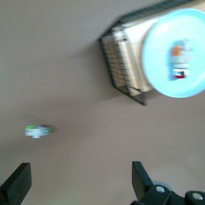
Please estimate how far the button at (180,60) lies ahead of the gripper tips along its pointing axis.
Around 197 millimeters to go.
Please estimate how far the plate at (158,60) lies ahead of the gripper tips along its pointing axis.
Around 221 millimeters to go.
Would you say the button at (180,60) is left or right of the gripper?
My answer: right.
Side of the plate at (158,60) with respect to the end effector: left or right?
Easy: right.
